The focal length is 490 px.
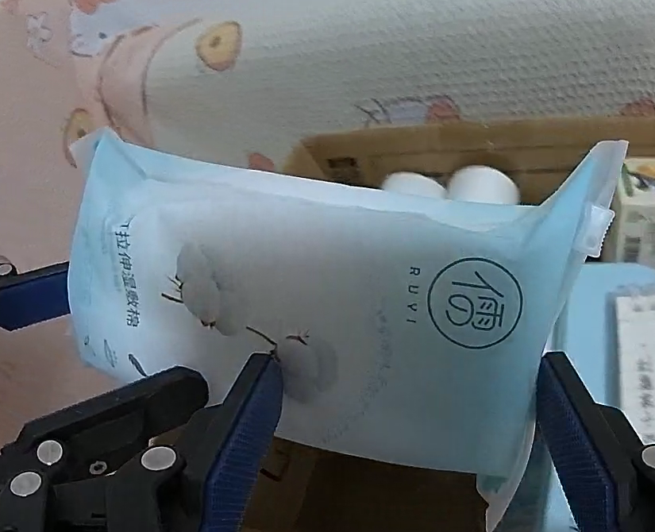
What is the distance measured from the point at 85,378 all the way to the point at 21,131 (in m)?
0.30

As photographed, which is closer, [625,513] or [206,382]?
[625,513]

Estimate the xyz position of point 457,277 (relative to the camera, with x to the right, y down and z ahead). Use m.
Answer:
(0.027, 0.003, 0.100)

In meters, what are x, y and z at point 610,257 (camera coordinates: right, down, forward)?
(0.156, -0.003, 0.237)

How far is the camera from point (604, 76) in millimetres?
272

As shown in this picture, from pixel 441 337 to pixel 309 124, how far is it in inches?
14.54

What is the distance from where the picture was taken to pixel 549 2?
0.851 feet

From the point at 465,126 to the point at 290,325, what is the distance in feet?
0.59

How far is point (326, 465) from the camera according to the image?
0.32 meters

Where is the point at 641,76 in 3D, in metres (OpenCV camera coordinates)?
(0.205, -0.125, 0.256)

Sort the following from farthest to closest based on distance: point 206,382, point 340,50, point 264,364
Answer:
point 340,50 → point 206,382 → point 264,364

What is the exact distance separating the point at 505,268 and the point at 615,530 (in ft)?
0.19

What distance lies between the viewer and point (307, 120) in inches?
17.26

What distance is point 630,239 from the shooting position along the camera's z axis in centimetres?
22.0

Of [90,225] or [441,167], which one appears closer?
[90,225]

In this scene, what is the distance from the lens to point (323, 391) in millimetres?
122

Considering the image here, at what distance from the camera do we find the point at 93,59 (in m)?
0.52

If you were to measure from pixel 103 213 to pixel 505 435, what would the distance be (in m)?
0.13

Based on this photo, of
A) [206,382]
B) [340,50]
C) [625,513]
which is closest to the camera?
[625,513]

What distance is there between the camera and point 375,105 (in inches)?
15.31

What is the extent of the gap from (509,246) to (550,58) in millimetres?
258

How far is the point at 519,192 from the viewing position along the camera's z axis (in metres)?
0.26
